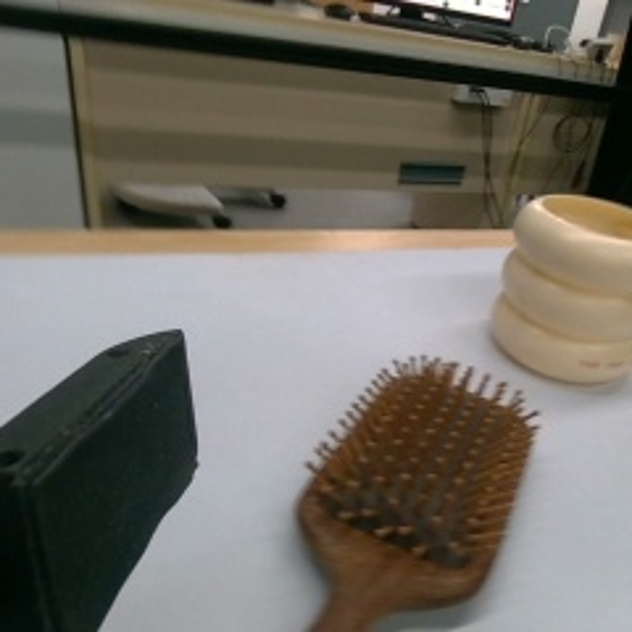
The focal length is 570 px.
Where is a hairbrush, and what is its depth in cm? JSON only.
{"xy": [409, 493], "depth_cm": 22.8}
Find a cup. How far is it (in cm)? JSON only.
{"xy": [591, 262], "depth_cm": 32.5}
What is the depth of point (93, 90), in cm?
123.5
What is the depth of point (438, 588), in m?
0.21
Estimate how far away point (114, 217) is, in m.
1.86
